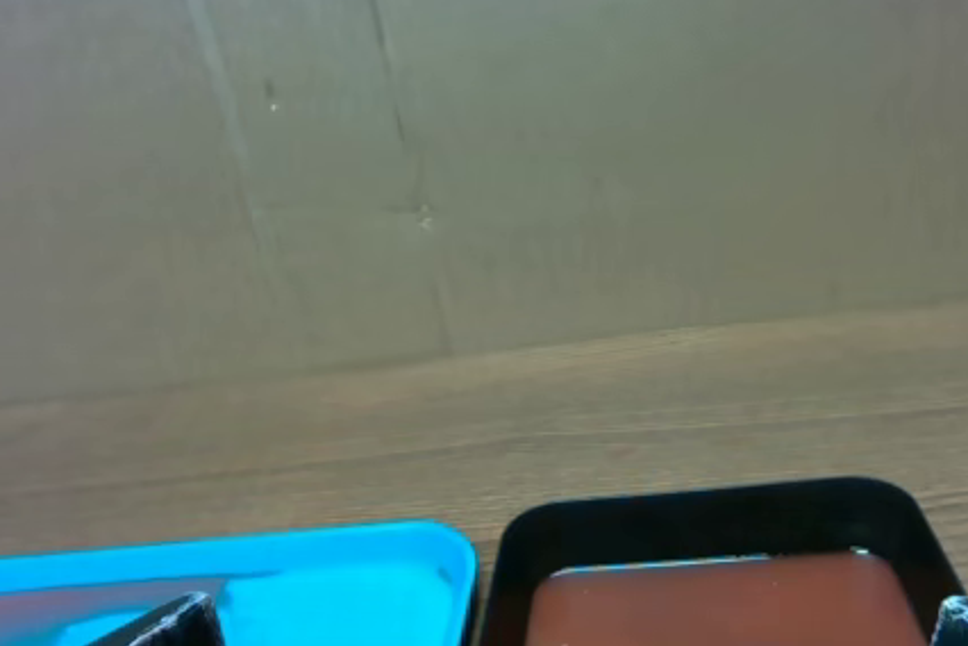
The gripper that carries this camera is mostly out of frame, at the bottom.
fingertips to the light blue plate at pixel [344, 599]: 12.7 in
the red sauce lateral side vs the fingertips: right
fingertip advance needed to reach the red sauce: 7.2 in
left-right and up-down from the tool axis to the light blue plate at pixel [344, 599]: 4.7 in left, then 7.8 in down
